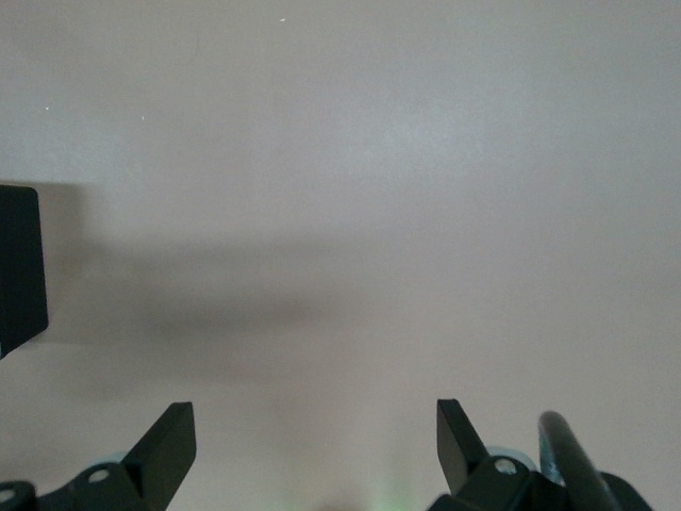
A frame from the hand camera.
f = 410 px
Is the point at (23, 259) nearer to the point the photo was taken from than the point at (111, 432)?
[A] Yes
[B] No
A

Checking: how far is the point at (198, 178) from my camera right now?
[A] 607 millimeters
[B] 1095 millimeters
A

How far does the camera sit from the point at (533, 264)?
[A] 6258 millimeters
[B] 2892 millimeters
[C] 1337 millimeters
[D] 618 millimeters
D

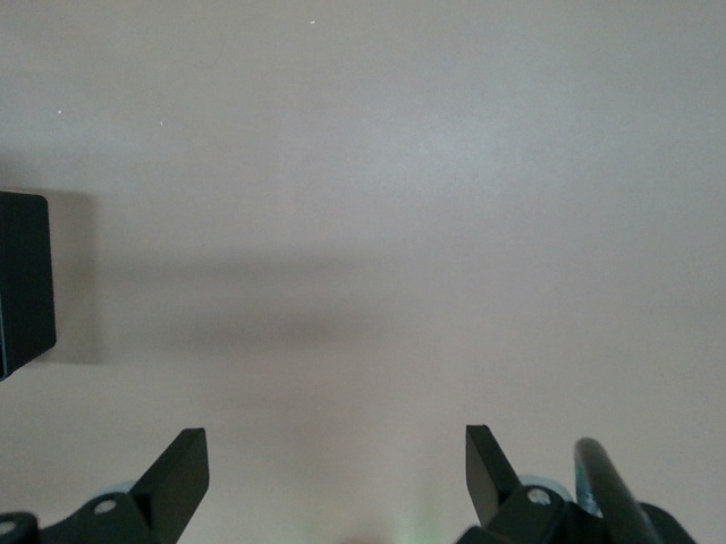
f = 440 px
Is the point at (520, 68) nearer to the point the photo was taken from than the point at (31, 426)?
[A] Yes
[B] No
A

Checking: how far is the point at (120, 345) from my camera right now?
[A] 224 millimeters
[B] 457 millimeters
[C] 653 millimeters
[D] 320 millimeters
C

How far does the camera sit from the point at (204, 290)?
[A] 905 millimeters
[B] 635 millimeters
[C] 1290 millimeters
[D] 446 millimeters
B

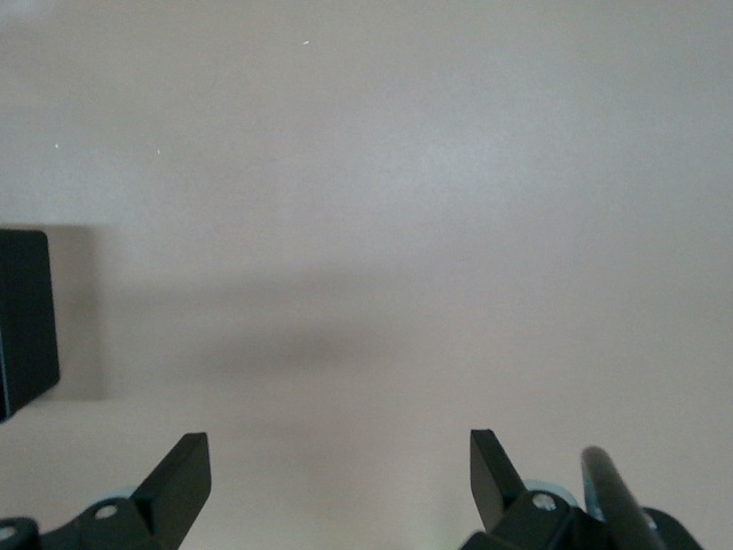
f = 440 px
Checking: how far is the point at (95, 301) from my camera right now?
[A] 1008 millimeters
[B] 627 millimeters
B

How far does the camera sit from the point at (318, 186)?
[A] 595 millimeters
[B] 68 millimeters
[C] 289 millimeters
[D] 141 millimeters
A

